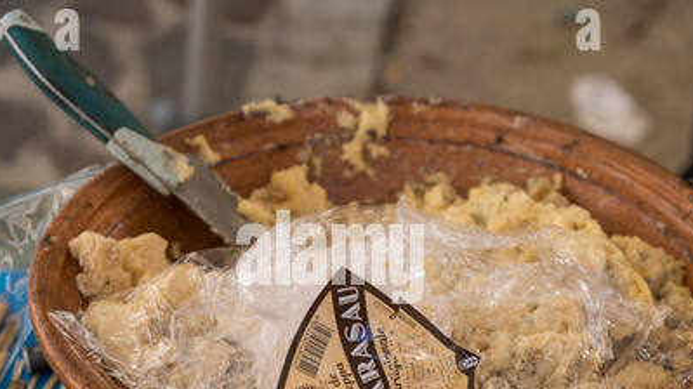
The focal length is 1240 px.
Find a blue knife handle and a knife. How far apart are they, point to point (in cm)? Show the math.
Blue knife handle: at (65, 79), depth ≈ 68.3 cm
Knife: at (118, 125), depth ≈ 69.7 cm
Difference in the image plane ≈ 3.6 cm
Depth difference = 69.7 - 68.3 = 1.4 cm
Total distance = √(difference in the image plane² + depth difference²) = √(3.6² + 1.4²) = 3.9 cm
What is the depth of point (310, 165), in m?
0.761
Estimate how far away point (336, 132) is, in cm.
75.8
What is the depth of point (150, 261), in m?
0.689
